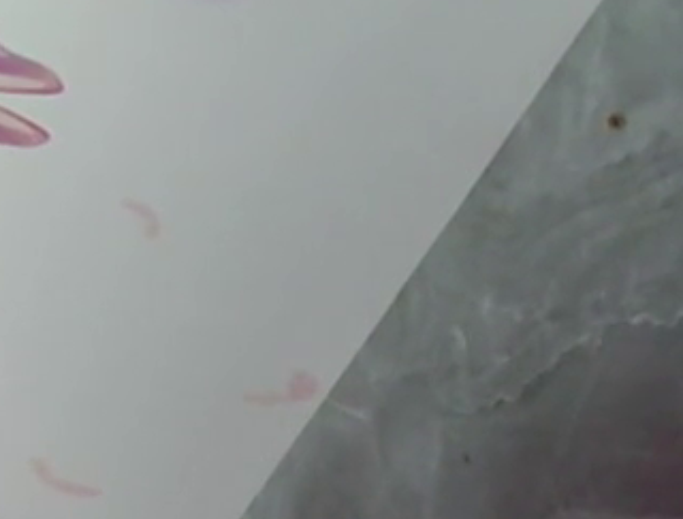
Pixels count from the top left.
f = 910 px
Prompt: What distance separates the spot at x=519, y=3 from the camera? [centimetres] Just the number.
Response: 48.5

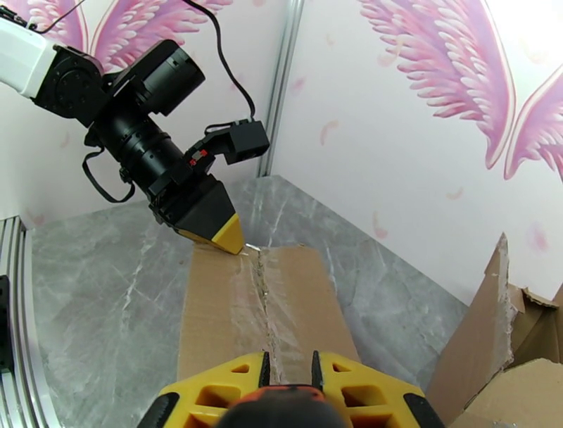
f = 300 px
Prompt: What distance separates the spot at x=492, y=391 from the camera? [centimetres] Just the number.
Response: 14.6

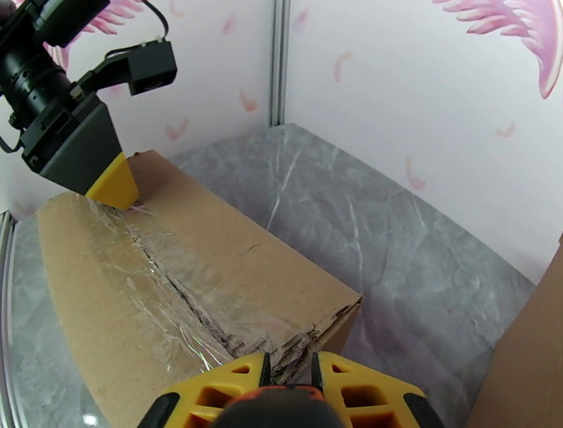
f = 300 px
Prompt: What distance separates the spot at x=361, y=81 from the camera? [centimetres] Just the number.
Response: 52.1

